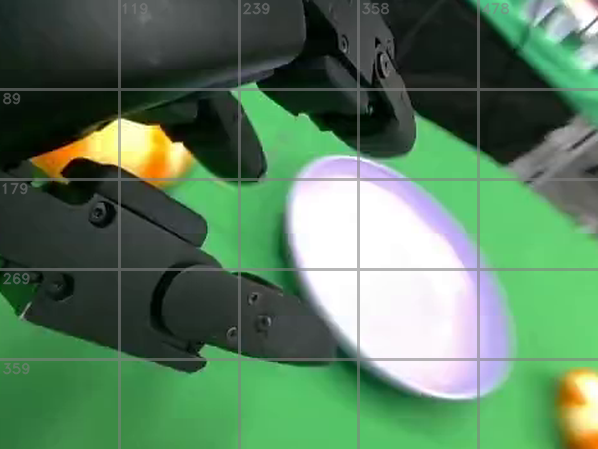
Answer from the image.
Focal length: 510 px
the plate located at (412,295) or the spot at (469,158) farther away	spot at (469,158)
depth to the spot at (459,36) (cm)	92.4
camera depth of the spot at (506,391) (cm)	36.9
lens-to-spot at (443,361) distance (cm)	34.8
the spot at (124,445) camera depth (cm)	21.5
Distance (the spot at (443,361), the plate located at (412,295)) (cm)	5.2
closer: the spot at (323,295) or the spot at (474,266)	spot at (323,295)
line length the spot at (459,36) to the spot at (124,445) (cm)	91.9
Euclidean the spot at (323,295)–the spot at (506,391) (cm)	16.2
